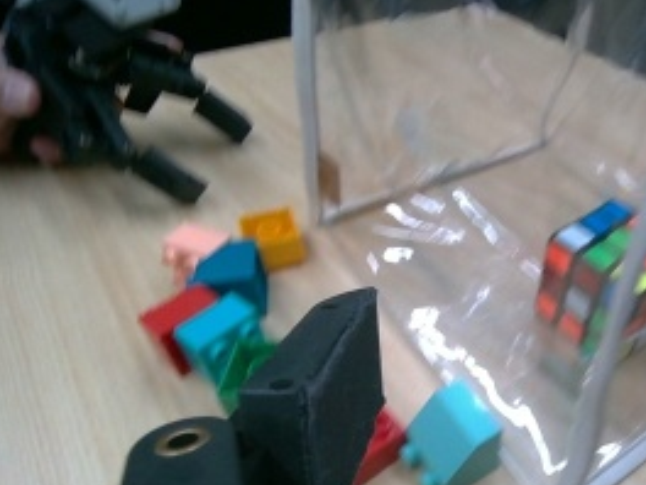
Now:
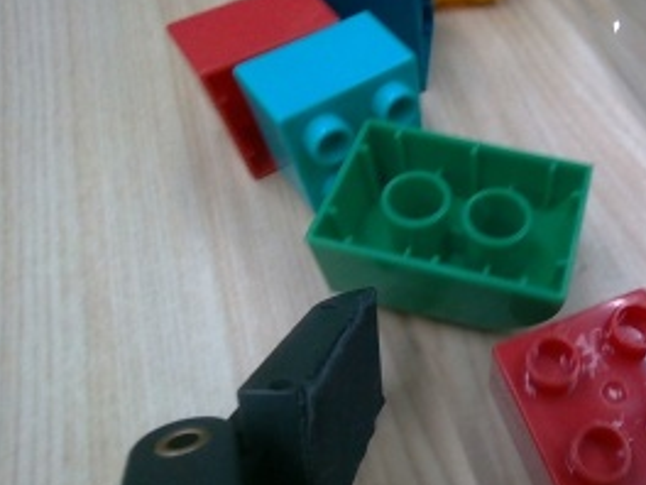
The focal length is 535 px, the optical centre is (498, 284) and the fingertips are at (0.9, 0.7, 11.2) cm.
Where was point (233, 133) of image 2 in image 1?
[173, 360]
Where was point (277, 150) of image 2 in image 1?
[193, 363]
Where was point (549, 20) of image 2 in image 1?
[330, 268]
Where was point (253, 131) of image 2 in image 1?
[181, 357]
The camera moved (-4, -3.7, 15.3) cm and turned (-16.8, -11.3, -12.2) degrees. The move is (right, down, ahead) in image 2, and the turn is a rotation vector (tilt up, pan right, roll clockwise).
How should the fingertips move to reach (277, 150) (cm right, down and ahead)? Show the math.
Match in image 1: (193, 363)
Lens distortion: too large to triangulate
Estimated depth ≈ 11.7 cm
Right of the camera = (x − centre x) × depth / focal length = (277 − 498) × 11.7 / 535 = -4.8 cm
Down from the camera = (y − centre y) × depth / focal length = (150 − 284) × 11.7 / 535 = -2.9 cm
Offset = (right, down, depth) − fingertips = (-4.8, -2.9, 11.7) − (0.9, 0.7, 11.2) = (-5.7, -3.6, 0.5) cm
If I closed now, would that point be between the fingertips? no
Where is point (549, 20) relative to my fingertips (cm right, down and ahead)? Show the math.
Match in image 1: (330, 268)
Lens distortion: small
Corrected for the turn = (330, 268) rotated by (16.8, 11.3, 12.2) degrees = (458, 84)
Shift in x = 458 − 549 = -91 px
Pixels from centre = 458 − 498 = -40 px
Depth = (focal length × move right − pixels from centre × move ahead) / shift = (535 × (-4) − (-40) × 15.3) / (-91) = (-2140 − (-612)) / (-91) = -1528 / (-91) = 16.8 cm
Right of the camera = (x − centre x) × depth / focal length = (549 − 498) × 16.8 / 535 = 1.6 cm
Down from the camera = (y − centre y) × depth / focal length = (20 − 284) × 16.8 / 535 = -8.3 cm
Offset = (right, down, depth) − fingertips = (1.6, -8.3, 16.8) − (0.9, 0.7, 11.2) = (0.7, -9.0, 5.6) cm
If I closed now, would that point be between the fingertips? no
